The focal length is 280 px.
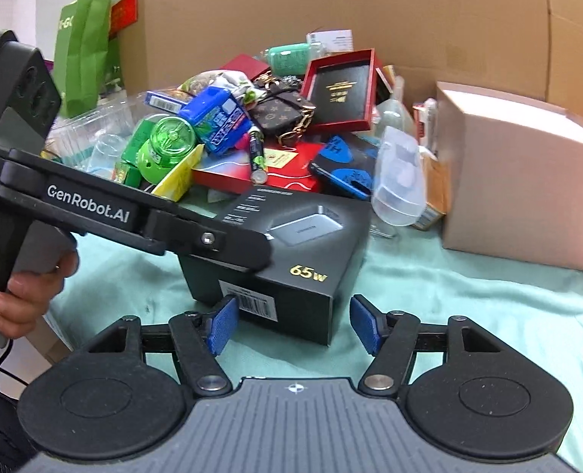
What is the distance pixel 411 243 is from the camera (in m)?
0.229

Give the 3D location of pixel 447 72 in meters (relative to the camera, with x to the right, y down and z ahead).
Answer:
(0.253, -0.266, 0.354)

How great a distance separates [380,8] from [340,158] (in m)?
0.312

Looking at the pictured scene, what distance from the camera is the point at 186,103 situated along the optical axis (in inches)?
11.36

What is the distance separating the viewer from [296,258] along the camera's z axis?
0.135 meters

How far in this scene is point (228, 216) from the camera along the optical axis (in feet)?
0.552

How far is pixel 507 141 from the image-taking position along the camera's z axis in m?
0.150

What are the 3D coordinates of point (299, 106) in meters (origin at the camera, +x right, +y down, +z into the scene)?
(0.009, -0.150, 0.304)

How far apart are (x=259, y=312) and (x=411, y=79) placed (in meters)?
0.438

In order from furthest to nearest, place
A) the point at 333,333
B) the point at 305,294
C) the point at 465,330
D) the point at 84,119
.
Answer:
the point at 84,119
the point at 333,333
the point at 305,294
the point at 465,330

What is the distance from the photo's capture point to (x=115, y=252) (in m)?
0.245

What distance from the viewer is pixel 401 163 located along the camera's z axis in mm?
243

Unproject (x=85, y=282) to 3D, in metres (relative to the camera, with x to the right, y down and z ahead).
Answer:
(-0.190, 0.043, 0.210)

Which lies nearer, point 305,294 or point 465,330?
point 465,330

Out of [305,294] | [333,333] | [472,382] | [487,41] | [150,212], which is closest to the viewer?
[472,382]

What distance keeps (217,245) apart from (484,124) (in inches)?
7.41

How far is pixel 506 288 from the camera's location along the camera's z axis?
0.550ft

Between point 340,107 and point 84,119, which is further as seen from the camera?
point 84,119

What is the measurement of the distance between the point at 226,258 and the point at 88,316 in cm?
14.9

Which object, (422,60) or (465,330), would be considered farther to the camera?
(422,60)

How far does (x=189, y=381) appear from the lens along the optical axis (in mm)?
58

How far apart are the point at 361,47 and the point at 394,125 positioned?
0.176 meters

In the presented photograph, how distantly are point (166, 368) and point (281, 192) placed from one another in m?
0.131
